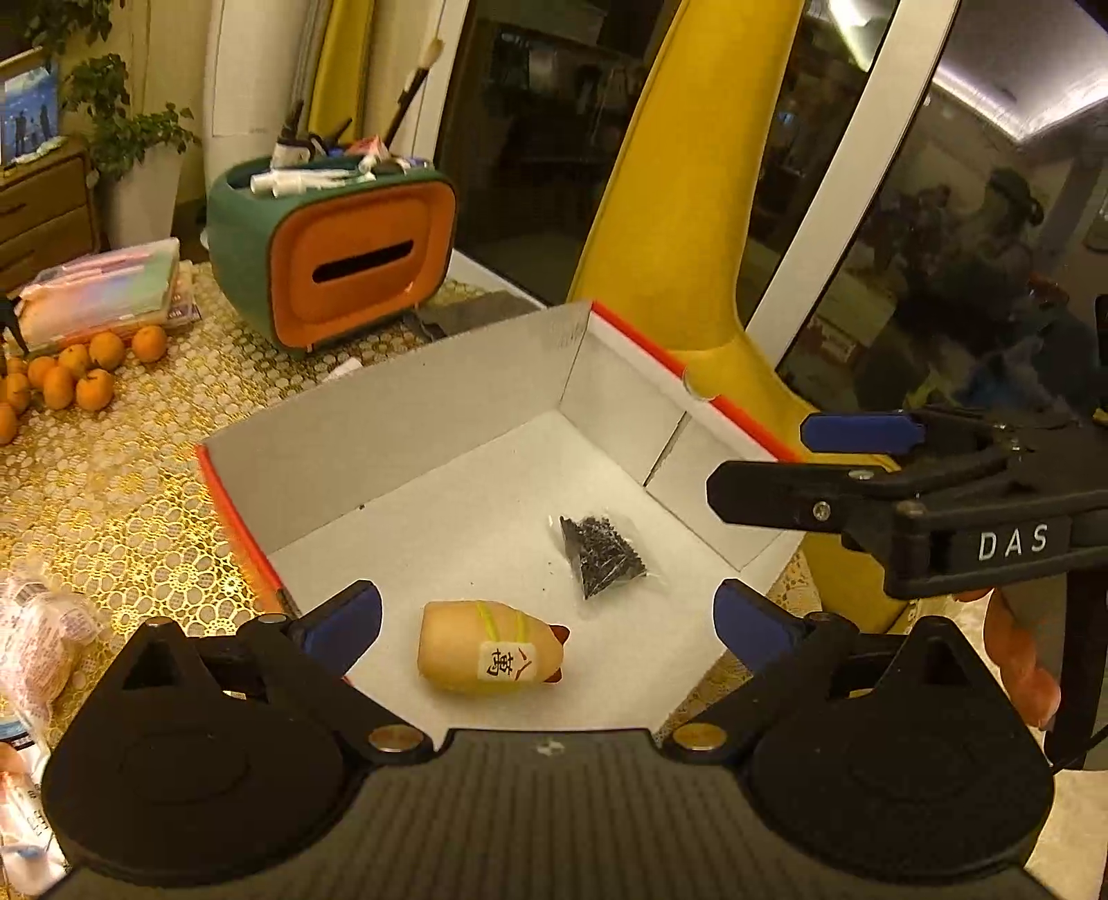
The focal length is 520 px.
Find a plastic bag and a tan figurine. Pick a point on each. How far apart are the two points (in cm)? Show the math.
Plastic bag: pixel (602, 557), depth: about 32.4 cm
Tan figurine: pixel (475, 645), depth: about 23.1 cm
Offset across the image: about 7.3 cm
Depth offset = 32.4 - 23.1 = 9.3 cm
Total distance = sqrt(offset across the image^2 + depth offset^2) = sqrt(7.3^2 + 9.3^2) = 11.8 cm
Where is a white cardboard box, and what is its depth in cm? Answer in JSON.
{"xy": [424, 473], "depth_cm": 35.4}
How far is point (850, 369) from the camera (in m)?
1.130
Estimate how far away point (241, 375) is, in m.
0.375
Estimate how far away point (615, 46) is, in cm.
157.9
